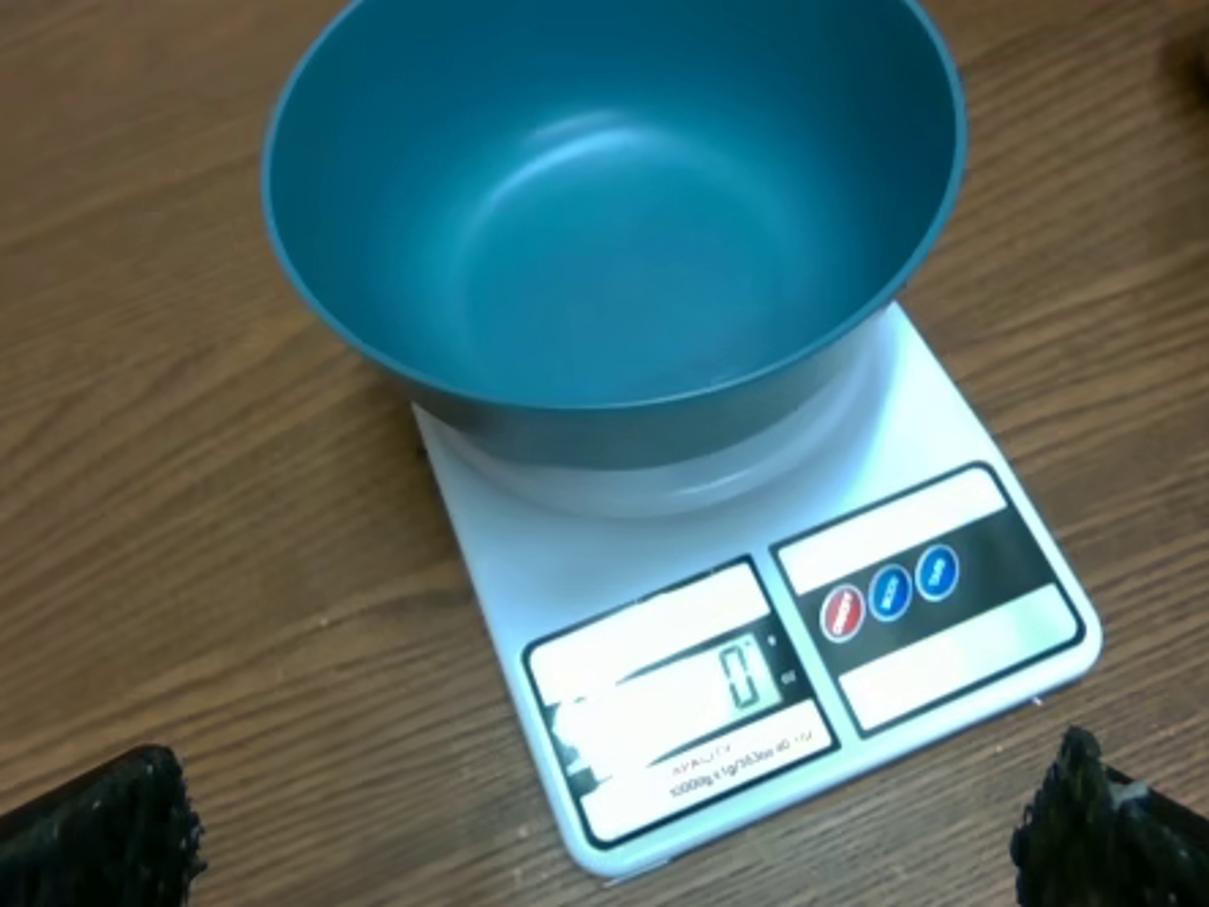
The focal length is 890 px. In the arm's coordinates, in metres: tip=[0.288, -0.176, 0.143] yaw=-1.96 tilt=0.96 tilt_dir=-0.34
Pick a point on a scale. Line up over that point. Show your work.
Scale: pixel (777, 606)
Spot straight below the gripper: (665, 897)
Gap right in the picture ≈ 0.032 m
Gap up in the picture ≈ 0.070 m
Picture right, in the arm's axes = (cos(yaw), sin(yaw)) = (cos(-1.96), sin(-1.96)) = (-0.379, -0.925)
Picture up, in the arm's axes = (-sin(yaw), cos(yaw)) = (0.925, -0.379)
Move = gap right · picture right + gap up · picture up = 0.032 · (-0.379, -0.925) + 0.070 · (0.925, -0.379) = (0.053, -0.056) m
Goal = tip + move = (0.288, -0.176) + (0.053, -0.056) = (0.341, -0.232) m
Distance to move = √(0.053² + (-0.056)²) = 0.077 m
Lined up before the move (within 0.02 m)? 0.077 ≥ 0.02, so no
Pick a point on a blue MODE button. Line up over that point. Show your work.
Blue MODE button: pixel (935, 576)
Spot straight below the gripper: (665, 897)
Gap right in the picture ≈ 0.075 m
Gap up in the picture ≈ 0.077 m
Picture right, in the arm's axes = (cos(yaw), sin(yaw)) = (cos(-1.96), sin(-1.96)) = (-0.379, -0.925)
Picture up, in the arm's axes = (-sin(yaw), cos(yaw)) = (0.925, -0.379)
Move = gap right · picture right + gap up · picture up = 0.075 · (-0.379, -0.925) + 0.077 · (0.925, -0.379) = (0.043, -0.099) m
Goal = tip + move = (0.288, -0.176) + (0.043, -0.099) = (0.331, -0.275) m
Distance to move = √(0.043² + (-0.099)²) = 0.108 m
Lined up before the move (within 0.02 m)? 0.108 ≥ 0.02, so no
